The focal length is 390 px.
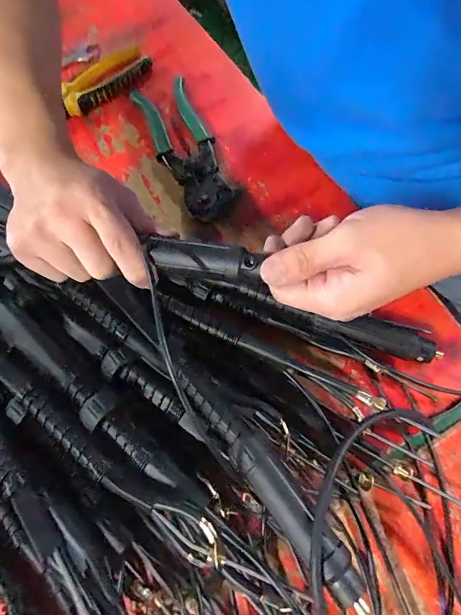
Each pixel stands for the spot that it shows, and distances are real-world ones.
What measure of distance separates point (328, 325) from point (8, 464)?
0.911ft

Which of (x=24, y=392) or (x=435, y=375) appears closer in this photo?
(x=24, y=392)

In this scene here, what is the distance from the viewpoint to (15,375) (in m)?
0.30

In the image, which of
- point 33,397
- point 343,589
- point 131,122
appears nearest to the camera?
point 343,589

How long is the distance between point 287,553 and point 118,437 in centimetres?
16.8

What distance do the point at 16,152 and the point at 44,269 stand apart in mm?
101

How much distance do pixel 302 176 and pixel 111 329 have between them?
0.28 meters

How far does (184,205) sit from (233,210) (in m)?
0.06

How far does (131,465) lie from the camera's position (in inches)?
10.79

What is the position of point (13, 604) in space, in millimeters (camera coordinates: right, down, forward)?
(-168, 230, 304)

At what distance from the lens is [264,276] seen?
273mm

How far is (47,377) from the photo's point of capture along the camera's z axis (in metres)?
0.30

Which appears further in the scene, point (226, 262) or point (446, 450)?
point (446, 450)

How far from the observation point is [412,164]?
0.38 meters

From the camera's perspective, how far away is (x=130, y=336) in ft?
1.07

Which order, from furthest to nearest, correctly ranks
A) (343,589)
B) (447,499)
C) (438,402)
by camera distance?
(438,402) > (447,499) > (343,589)

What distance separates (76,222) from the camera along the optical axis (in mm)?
279

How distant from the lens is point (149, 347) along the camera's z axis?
32.4cm

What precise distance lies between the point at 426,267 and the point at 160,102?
41.4 cm

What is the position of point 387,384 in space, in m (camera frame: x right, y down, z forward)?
(0.144, 0.070, 0.359)

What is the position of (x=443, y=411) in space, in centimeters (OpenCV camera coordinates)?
(19.4, 9.5, 35.7)

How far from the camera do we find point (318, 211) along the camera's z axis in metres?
0.45

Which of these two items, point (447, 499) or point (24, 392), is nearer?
point (24, 392)
